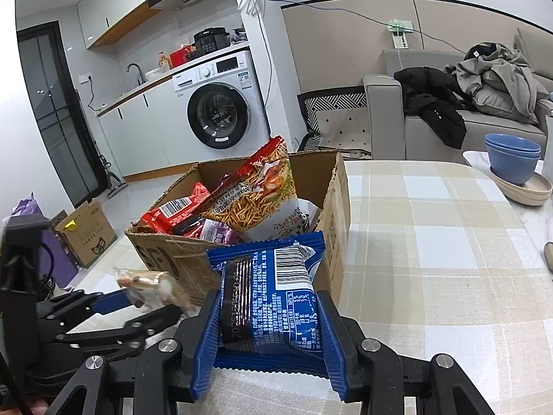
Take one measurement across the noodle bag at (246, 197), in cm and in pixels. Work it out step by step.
Physical span ≈ 7.2 cm
Opposite edges: (195, 213), (294, 183)
Span in the image = √((294 − 195)² + (213 − 183)²) = 103 px
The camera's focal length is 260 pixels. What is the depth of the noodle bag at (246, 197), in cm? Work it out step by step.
Depth = focal length × physical span ÷ span in the image = 260 × 7.2 ÷ 103 = 18.2 cm
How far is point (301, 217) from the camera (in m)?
0.184
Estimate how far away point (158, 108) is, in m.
1.777
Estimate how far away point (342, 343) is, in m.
0.076
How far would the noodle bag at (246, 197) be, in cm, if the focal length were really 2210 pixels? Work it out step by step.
Depth = focal length × physical span ÷ span in the image = 2210 × 7.2 ÷ 103 = 154.5 cm
